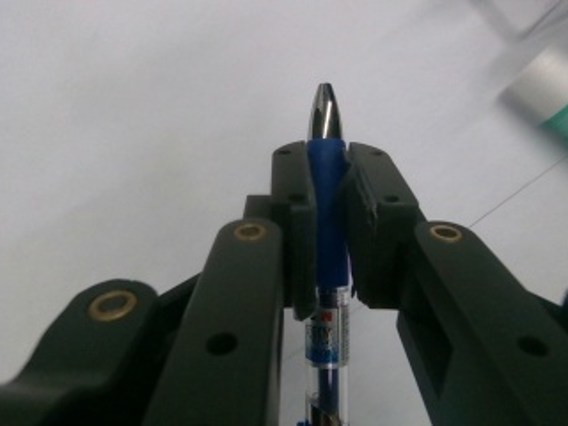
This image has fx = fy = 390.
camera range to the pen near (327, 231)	103 millimetres
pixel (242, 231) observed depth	81 millimetres
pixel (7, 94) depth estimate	169 millimetres
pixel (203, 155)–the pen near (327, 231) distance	87 millimetres
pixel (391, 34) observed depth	200 millimetres
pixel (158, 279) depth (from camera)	153 millimetres
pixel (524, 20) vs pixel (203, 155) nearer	Pixel (203, 155)
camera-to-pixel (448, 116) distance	188 millimetres
